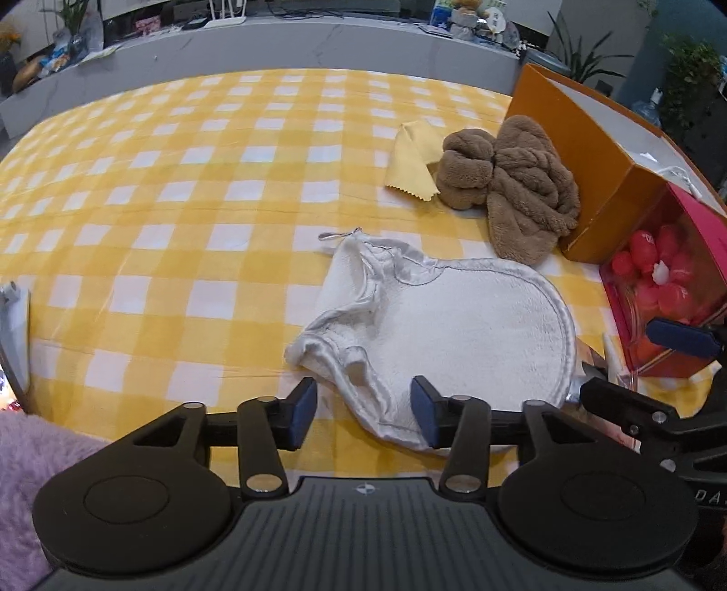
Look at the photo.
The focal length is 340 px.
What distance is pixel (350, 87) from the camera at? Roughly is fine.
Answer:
39 centimetres
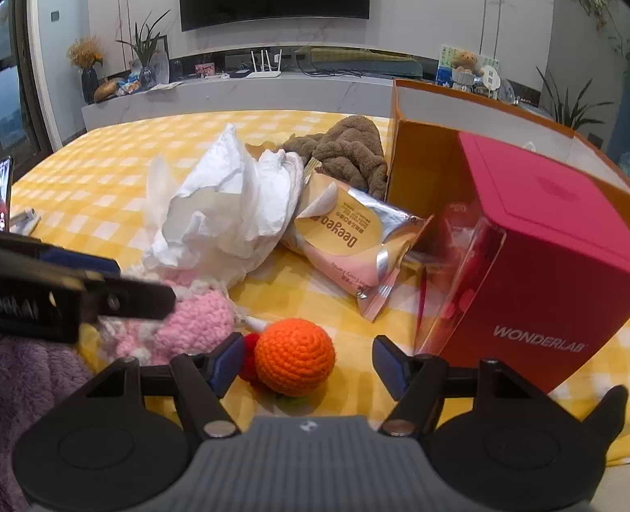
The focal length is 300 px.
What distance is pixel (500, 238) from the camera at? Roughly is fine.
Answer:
10 centimetres
